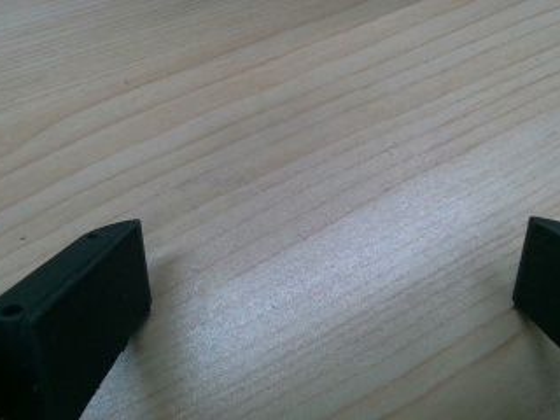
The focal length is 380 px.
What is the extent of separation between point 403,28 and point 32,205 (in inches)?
7.54

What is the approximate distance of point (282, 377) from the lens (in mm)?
123

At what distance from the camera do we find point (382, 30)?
0.193m

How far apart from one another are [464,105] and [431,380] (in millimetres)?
118

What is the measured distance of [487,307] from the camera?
13.0 centimetres

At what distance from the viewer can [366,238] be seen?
0.143 meters

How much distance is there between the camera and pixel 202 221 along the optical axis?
14.9 cm

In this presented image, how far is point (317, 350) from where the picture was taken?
12.6cm

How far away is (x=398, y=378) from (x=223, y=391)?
0.186 feet

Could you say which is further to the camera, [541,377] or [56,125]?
[56,125]

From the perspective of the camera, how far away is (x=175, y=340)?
0.427 feet

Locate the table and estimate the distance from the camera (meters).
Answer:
(287, 175), 0.156 meters

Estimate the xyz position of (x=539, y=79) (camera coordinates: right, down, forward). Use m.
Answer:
(0.123, -0.062, 0.175)

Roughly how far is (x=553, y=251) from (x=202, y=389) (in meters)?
0.107

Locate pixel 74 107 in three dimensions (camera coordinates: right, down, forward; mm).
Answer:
(-95, -47, 178)

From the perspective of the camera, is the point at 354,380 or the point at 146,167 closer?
the point at 354,380

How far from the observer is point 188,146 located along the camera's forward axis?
165mm

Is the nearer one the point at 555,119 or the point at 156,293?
the point at 156,293
